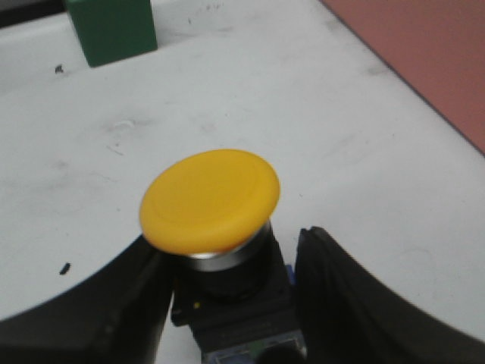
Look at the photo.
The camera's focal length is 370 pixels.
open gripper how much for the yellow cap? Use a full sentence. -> The yellow cap measures 3.7cm across.
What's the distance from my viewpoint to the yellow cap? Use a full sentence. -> The yellow cap has a depth from the camera of 9.7cm.
